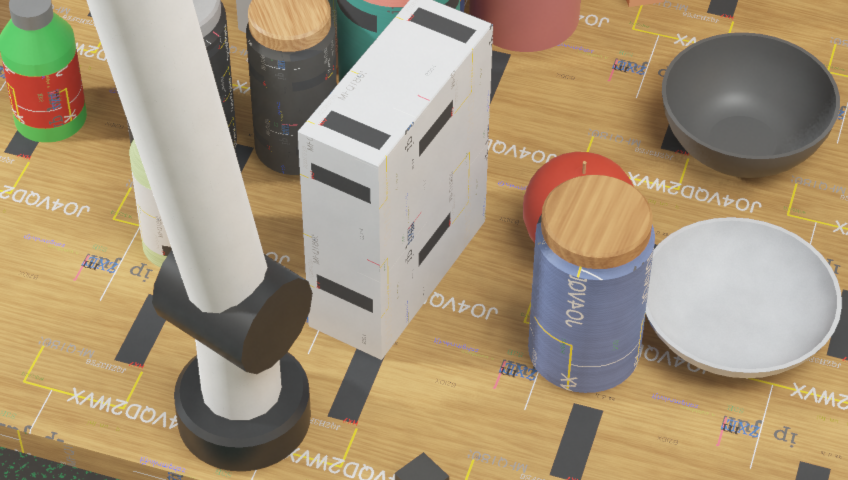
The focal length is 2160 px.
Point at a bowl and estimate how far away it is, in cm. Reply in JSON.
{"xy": [749, 103], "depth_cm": 162.8}
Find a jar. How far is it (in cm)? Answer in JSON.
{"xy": [590, 283], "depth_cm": 136.5}
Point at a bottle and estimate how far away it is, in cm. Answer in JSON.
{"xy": [42, 72], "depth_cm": 155.4}
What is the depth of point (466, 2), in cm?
171.0
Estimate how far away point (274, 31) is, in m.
1.483
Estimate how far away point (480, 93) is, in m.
1.442
